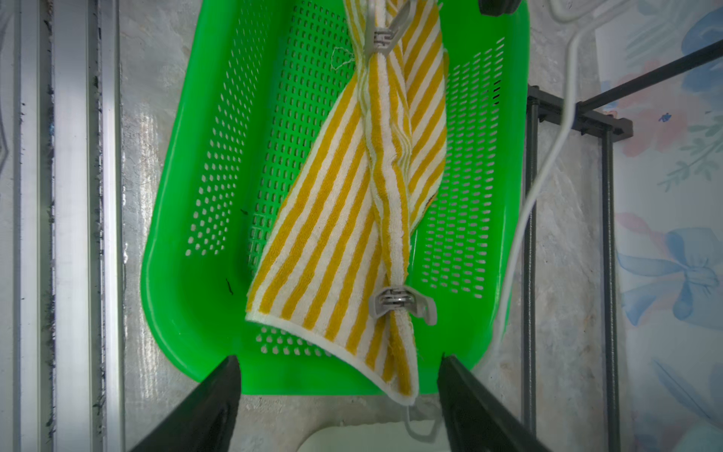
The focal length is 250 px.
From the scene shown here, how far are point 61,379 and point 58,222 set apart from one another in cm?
11.1

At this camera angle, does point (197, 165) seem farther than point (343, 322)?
No

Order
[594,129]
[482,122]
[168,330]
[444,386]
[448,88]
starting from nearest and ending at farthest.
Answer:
[444,386] < [168,330] < [482,122] < [448,88] < [594,129]

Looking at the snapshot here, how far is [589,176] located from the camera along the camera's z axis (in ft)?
1.43

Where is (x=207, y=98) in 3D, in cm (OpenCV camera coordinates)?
(-8.0, -6.9, 14.7)

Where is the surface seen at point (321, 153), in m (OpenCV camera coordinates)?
(-0.021, -0.059, 0.220)

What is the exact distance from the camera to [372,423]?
271 mm

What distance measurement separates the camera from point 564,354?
1.280 feet

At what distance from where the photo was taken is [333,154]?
21.8 cm

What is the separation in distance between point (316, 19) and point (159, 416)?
37.7 cm

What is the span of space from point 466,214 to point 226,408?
24.3 cm

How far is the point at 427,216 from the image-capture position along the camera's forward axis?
0.950ft

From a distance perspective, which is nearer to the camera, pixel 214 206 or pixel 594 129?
pixel 214 206

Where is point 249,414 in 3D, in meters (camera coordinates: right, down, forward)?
(-0.088, 0.160, 0.231)

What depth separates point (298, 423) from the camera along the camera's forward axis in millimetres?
245

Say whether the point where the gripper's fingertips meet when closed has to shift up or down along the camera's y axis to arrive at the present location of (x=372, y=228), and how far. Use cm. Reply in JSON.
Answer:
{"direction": "up", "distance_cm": 4.9}

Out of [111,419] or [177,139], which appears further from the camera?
[111,419]

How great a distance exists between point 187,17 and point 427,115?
24.2cm

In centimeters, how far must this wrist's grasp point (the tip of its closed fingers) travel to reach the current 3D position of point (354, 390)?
8.8

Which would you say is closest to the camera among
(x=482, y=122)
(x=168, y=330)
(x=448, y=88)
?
(x=168, y=330)

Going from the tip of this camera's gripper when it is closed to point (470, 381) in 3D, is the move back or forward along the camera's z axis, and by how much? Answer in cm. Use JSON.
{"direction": "back", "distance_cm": 1.8}

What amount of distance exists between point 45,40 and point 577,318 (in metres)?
0.70

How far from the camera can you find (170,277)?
0.453ft

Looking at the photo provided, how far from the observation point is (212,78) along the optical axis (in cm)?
14.9

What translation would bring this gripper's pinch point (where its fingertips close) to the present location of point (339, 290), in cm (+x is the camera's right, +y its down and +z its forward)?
(-0.5, -0.7, 9.2)

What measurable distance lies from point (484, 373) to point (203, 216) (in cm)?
37.2

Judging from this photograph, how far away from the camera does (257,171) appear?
9.39 inches
